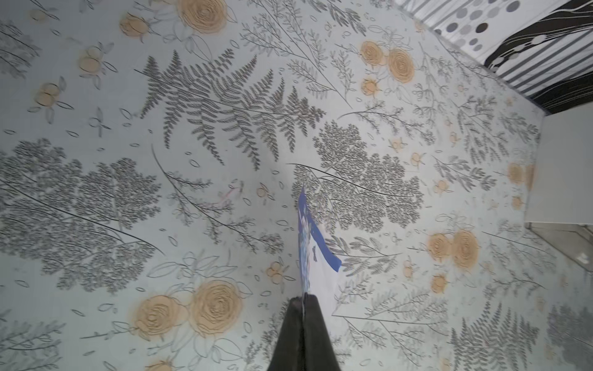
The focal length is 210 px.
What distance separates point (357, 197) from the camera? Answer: 22.2 cm.
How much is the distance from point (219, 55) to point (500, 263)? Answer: 40.6 cm.
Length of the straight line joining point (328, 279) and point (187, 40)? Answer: 24.6 cm.
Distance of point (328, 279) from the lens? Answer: 20.3 cm.
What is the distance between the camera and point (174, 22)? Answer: 18.8 cm.
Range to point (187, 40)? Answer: 18.9 cm.
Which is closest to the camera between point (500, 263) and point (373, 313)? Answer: Point (373, 313).
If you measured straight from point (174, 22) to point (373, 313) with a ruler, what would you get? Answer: 32.1 cm.
